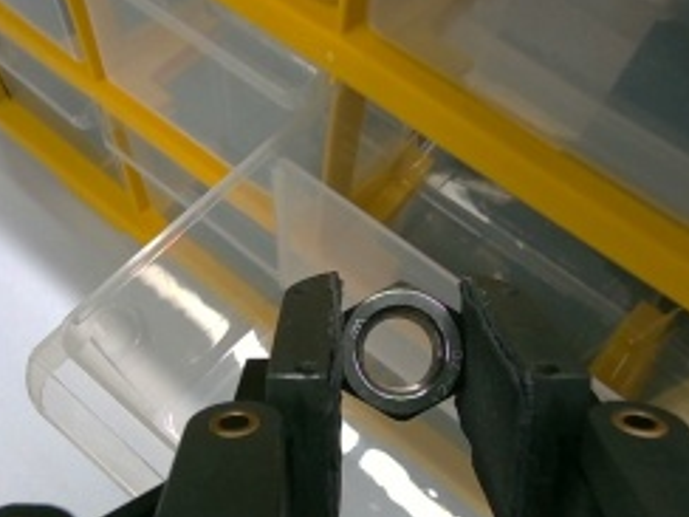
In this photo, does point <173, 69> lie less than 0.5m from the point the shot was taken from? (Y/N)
Y
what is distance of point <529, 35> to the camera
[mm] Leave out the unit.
125
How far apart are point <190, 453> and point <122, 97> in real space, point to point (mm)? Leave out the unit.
226
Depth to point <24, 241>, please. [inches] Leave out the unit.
14.0
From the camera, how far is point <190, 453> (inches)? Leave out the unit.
2.5
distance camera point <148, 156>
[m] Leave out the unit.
0.268
